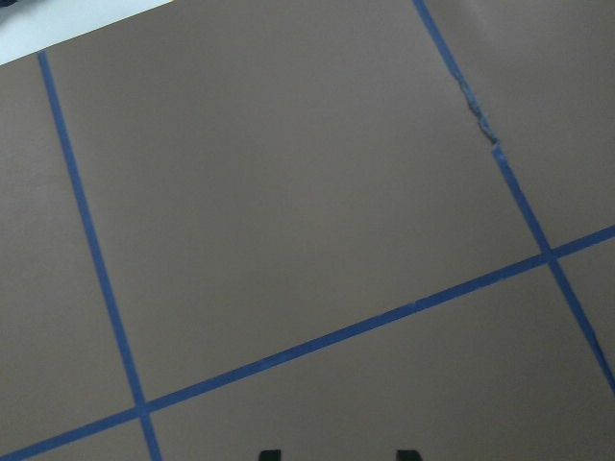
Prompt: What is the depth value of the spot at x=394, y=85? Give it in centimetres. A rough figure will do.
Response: 45 centimetres

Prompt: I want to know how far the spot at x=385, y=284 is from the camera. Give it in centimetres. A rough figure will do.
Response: 42 centimetres

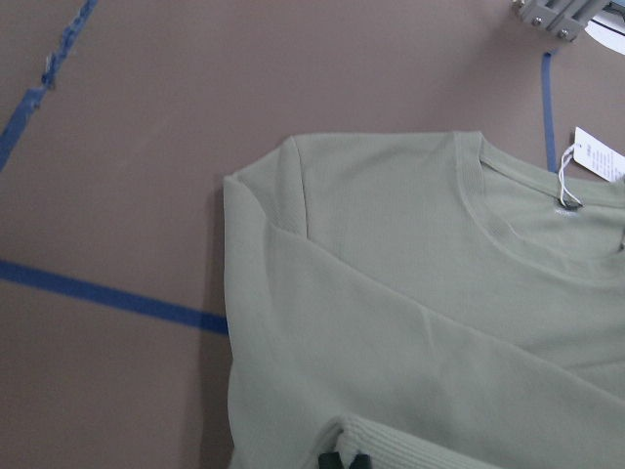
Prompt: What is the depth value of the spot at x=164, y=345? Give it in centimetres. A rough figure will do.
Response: 25 centimetres

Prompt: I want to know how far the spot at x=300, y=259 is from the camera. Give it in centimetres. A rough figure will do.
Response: 30 centimetres

